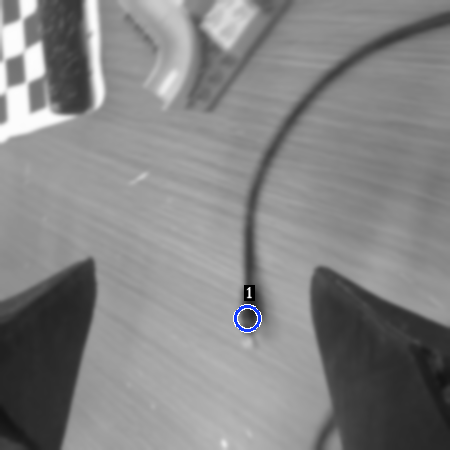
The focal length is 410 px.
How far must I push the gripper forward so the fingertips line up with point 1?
about 5.4cm
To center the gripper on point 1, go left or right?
right
